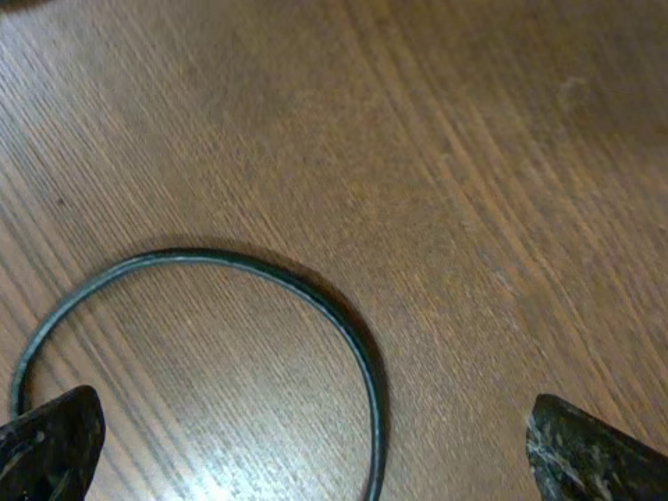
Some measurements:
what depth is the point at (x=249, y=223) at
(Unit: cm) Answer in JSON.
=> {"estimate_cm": 16.7}
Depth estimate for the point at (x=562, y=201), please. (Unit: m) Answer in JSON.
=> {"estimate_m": 0.159}
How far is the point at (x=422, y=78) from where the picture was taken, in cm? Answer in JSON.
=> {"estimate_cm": 15.6}
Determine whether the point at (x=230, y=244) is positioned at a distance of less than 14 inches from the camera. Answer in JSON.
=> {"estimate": true}
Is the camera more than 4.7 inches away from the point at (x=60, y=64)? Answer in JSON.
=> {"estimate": true}
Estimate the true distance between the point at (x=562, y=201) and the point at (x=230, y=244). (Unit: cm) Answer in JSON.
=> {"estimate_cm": 12.0}
